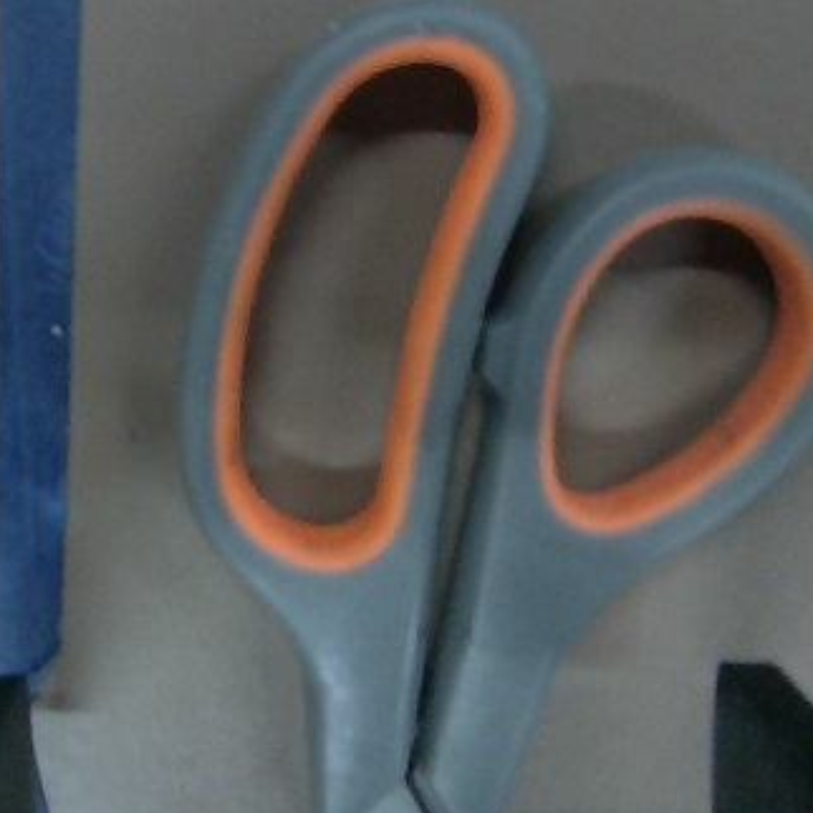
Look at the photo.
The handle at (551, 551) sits 14.3 centimetres from the camera.
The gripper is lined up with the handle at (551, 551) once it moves 2.2 centimetres to the right and 2.6 centimetres up.
